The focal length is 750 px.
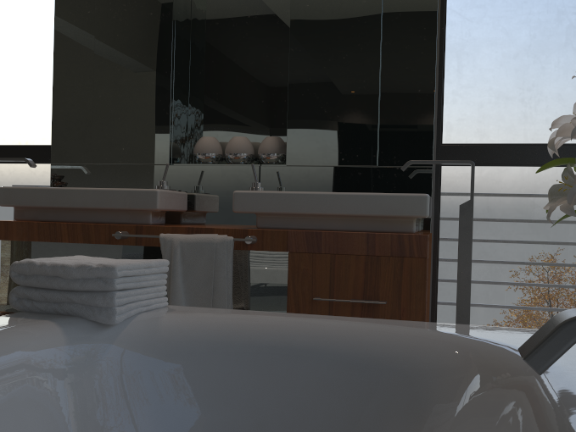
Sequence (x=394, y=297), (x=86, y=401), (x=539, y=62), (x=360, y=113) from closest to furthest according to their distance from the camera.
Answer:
1. (x=86, y=401)
2. (x=394, y=297)
3. (x=360, y=113)
4. (x=539, y=62)

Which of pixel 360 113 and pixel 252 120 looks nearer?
pixel 360 113

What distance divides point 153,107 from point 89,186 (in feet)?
1.62

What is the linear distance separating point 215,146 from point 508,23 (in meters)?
3.05

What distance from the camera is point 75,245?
121 inches

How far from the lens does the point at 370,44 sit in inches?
127

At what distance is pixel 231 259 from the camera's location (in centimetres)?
280

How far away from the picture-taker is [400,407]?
1.66 meters

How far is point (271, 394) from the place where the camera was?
1779 mm

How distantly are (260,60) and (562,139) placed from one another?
183cm

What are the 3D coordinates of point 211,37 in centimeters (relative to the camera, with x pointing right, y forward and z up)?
(-37, 363, 86)

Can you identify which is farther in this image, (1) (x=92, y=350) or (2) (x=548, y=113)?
(2) (x=548, y=113)

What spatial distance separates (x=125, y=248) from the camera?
3035 millimetres

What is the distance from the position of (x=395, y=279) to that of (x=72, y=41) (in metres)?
1.94

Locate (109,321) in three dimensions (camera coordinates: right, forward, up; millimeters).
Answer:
(-420, 1737, -248)

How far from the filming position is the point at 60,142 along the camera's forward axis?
356cm

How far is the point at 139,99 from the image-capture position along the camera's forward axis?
3453mm

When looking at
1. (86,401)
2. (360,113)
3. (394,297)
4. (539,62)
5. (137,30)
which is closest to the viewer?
(86,401)

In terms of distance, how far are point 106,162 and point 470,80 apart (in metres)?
3.10

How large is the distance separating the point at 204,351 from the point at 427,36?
1924mm

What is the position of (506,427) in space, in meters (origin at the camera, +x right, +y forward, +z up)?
(0.37, 1.29, -0.36)

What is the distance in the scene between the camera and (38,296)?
1.79 meters

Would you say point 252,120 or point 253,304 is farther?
point 252,120
